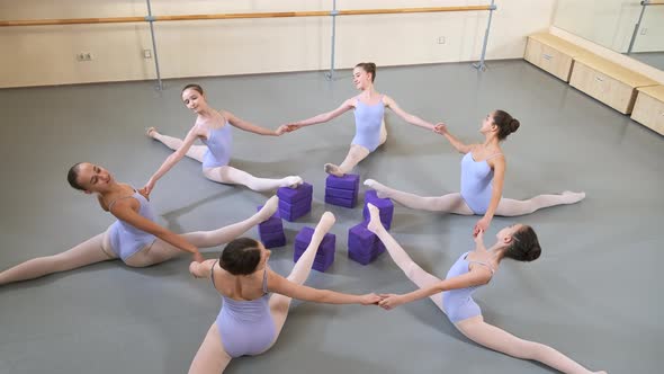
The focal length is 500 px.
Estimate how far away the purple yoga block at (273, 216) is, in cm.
341.0
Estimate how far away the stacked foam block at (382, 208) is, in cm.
332.6
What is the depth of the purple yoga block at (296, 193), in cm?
339.5
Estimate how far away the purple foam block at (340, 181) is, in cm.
352.5
